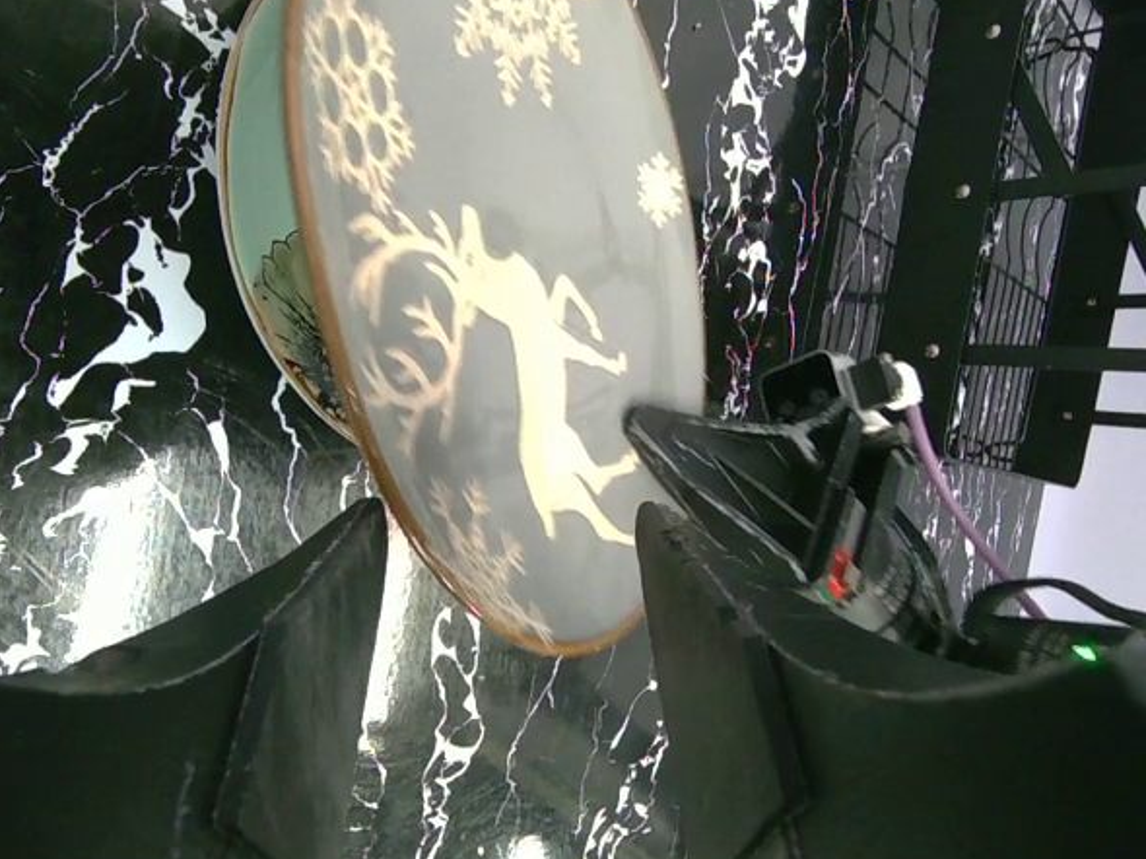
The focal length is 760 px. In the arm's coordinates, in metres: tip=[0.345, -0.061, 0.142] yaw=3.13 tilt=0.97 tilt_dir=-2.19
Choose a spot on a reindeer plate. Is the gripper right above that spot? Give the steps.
Reindeer plate: at (492, 199)
Spot straight below the gripper: (469, 502)
Error right in the picture ~ 0.020 m
Error up in the picture ~ 0.067 m
Picture right, in the arm's axes = (cos(yaw), sin(yaw)) = (cos(3.13), sin(3.13)) = (-1.000, 0.012)
Picture up, in the arm's axes = (-sin(yaw), cos(yaw)) = (-0.012, -1.000)
Move = error right * picture right + error up * picture up = 0.020 * (-1.000, 0.012) + 0.067 * (-0.012, -1.000) = (-0.021, -0.067) m
Goal = tip + move = (0.345, -0.061) + (-0.021, -0.067) = (0.324, -0.128) m
Length of the move = sqrt((-0.021)**2 + (-0.067)**2) = 0.070 m
Lined up (within 0.02 m)? 0.070 >= 0.02, so no
